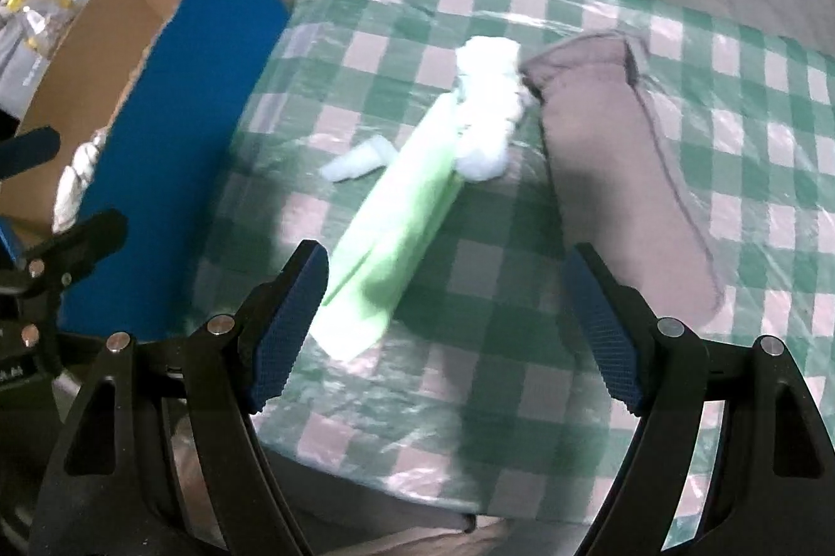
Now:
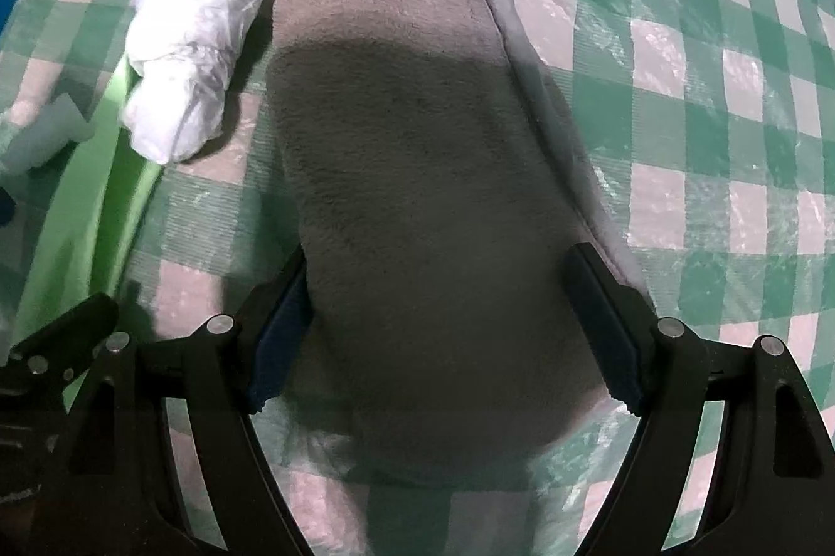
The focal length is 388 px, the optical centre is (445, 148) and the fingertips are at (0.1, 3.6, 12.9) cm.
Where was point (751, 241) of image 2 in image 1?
[783, 240]
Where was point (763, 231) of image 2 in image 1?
[791, 235]
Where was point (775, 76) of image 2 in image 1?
[803, 136]
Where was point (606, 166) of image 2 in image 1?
[698, 193]
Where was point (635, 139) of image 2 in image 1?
[714, 178]
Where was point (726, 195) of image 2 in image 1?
[767, 212]
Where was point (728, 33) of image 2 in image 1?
[771, 112]
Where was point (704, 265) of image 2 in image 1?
[753, 251]
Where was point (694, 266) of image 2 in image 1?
[747, 251]
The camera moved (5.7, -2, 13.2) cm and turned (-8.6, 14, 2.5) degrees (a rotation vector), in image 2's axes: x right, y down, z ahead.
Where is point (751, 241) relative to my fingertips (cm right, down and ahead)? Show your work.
In image 1: (783, 240)
Lens distortion: too large to triangulate
Depth: about 14.1 cm
Right of the camera: about 14.8 cm
Down from the camera: about 4.5 cm
Offset = (right, down, depth) - fingertips = (14.8, 4.5, 14.1) - (0.1, 3.6, 12.9) = (14.7, 0.9, 1.2) cm
Between the fingers? no
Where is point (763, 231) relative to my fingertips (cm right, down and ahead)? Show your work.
In image 1: (791, 235)
Lens distortion: too large to triangulate
Depth: about 14.2 cm
Right of the camera: about 15.8 cm
Down from the camera: about 4.1 cm
Offset = (right, down, depth) - fingertips = (15.8, 4.1, 14.2) - (0.1, 3.6, 12.9) = (15.7, 0.5, 1.3) cm
Between the fingers? no
